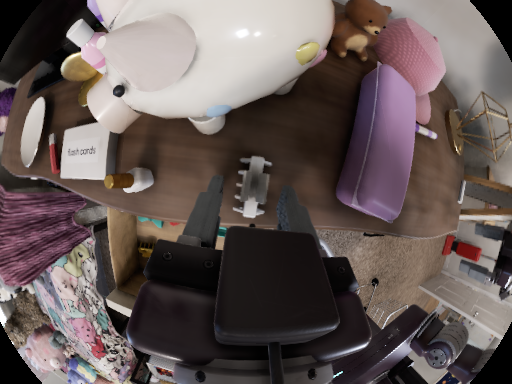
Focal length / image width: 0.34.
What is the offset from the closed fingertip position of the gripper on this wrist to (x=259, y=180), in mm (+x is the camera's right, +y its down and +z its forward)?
(7, -11, -5)

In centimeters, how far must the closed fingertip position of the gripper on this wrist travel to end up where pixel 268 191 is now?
3.0

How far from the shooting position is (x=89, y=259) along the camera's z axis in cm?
57.8

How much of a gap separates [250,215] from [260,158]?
0.171 feet

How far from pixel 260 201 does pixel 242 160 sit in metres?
0.045

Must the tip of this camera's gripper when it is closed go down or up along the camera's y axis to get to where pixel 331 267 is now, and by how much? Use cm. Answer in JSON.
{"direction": "down", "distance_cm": 3.5}

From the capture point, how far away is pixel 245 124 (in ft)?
0.571

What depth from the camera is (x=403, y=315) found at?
250mm

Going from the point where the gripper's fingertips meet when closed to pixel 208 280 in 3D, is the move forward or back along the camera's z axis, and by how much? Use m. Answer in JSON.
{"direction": "back", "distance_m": 0.101}

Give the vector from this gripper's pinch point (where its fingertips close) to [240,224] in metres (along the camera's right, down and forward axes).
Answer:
(-0.013, 0.034, 0.025)

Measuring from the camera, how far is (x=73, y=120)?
5.59 inches

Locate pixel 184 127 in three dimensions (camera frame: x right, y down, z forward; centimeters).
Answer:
(-7.7, -7.0, 16.7)

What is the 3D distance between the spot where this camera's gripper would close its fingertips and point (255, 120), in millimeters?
80

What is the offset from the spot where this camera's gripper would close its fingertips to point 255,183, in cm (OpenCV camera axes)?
(0.4, -0.9, -0.4)

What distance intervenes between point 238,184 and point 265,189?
33mm

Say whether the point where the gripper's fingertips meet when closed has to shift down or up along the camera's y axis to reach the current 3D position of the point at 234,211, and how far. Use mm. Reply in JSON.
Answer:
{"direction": "down", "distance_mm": 19}

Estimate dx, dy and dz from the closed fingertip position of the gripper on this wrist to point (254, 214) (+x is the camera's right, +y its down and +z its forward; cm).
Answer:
(0.3, 1.9, -0.2)

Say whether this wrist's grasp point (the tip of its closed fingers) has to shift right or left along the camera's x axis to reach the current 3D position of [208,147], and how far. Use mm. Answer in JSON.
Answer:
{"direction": "left", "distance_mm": 46}

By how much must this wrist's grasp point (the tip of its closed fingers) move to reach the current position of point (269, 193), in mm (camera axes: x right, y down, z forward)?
(18, 0, 25)

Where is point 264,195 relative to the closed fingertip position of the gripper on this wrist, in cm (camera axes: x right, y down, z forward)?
(1.1, 0.2, -1.3)
